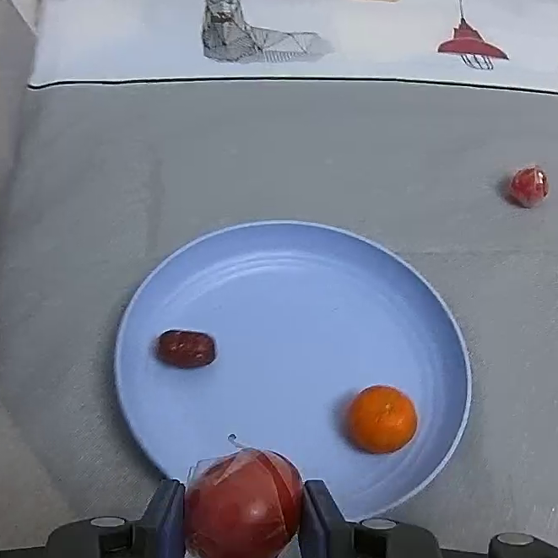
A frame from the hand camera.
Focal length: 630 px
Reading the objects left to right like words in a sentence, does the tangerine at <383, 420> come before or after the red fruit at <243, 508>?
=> after
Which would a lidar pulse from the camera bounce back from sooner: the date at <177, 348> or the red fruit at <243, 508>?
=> the red fruit
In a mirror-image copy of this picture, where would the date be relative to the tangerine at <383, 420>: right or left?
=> right
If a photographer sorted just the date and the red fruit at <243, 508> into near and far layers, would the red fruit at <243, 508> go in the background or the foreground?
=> the foreground
